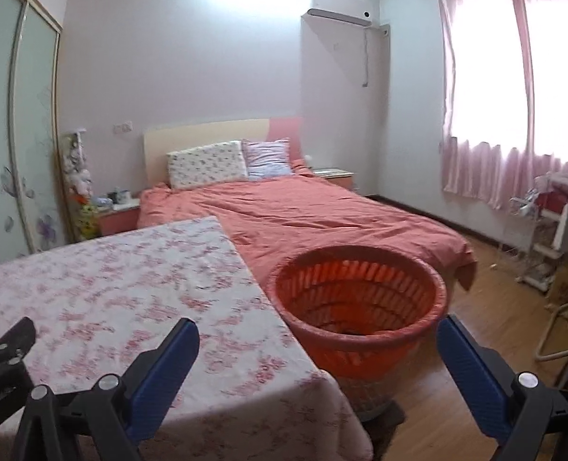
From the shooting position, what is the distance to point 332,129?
3.029 m

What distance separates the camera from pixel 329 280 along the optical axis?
0.564 metres

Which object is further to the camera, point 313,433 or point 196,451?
point 313,433

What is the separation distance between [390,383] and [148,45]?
9.692 feet

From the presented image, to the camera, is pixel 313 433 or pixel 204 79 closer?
pixel 313 433

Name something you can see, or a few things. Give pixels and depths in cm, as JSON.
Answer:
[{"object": "wooden floor", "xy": [452, 410], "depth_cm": 80.0}, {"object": "orange basket", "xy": [361, 307], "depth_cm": 57.0}]

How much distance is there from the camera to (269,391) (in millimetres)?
237

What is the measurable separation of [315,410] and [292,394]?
0.040m

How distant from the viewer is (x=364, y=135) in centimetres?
320.5

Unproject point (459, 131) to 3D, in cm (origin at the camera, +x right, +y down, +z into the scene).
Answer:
(158.3, -94.0, 220.0)

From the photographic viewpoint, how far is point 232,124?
2538mm

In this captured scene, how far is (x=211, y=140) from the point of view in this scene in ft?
8.138

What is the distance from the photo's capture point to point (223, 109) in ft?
8.321

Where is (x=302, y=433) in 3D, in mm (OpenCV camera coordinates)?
(14, 226, 264)

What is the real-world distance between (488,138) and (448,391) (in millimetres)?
2091

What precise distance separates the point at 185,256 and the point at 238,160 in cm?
207.5

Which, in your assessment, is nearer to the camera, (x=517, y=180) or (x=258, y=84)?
(x=517, y=180)

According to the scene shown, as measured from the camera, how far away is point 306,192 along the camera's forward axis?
205.1 centimetres
